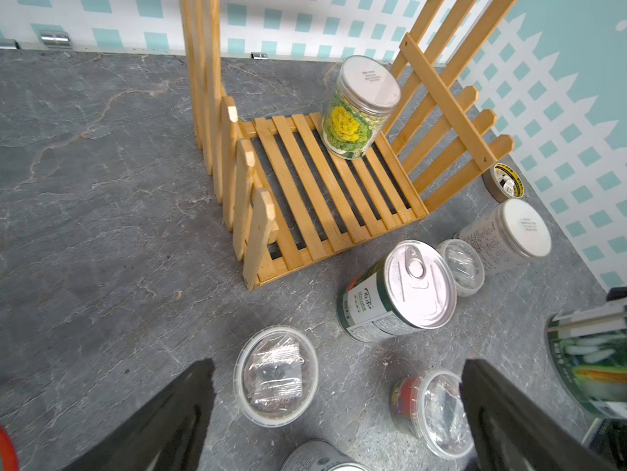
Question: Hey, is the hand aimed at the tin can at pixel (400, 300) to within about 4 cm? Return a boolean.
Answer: false

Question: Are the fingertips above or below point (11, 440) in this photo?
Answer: above

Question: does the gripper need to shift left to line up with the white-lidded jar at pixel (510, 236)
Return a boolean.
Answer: false

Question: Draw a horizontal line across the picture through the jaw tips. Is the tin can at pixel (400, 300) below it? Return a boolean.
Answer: false

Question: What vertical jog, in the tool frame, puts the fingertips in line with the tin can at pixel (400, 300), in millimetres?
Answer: 61 mm down

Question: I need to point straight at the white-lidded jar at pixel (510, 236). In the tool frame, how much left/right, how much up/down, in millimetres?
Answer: 230 mm right, then 77 mm down

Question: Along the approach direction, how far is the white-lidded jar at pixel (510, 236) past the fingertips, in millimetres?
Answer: 241 mm

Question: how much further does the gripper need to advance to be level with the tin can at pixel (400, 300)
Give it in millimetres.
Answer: 108 mm

